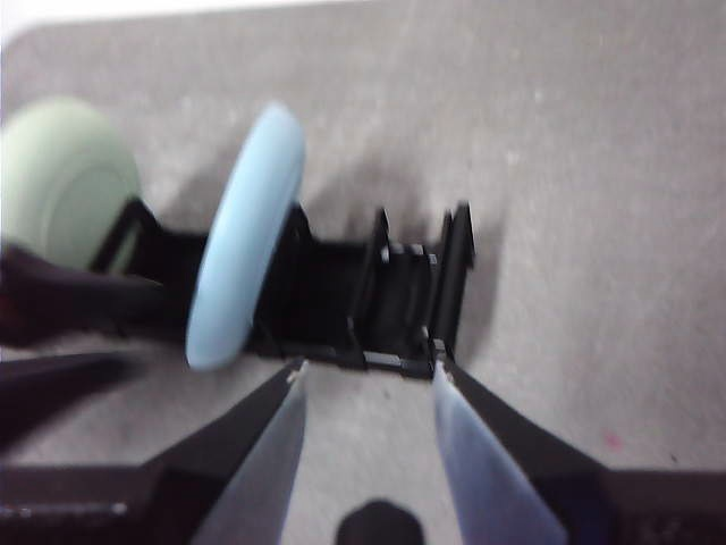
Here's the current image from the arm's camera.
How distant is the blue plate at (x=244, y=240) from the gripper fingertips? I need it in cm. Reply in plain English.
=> From the end effector fingertips to the blue plate at (x=244, y=240) it is 17.6 cm.
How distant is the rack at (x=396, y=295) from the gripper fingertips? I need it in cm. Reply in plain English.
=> From the end effector fingertips to the rack at (x=396, y=295) it is 29.7 cm.
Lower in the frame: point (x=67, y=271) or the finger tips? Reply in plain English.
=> The finger tips are lower in the frame.
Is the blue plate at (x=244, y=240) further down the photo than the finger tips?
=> No.
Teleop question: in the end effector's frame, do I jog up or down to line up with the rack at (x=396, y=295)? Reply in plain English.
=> To aim directly at the rack at (x=396, y=295), the end effector must shift, in its own frame, down.
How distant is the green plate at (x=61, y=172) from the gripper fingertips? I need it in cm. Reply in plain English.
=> From the end effector fingertips to the green plate at (x=61, y=172) it is 37.7 cm.
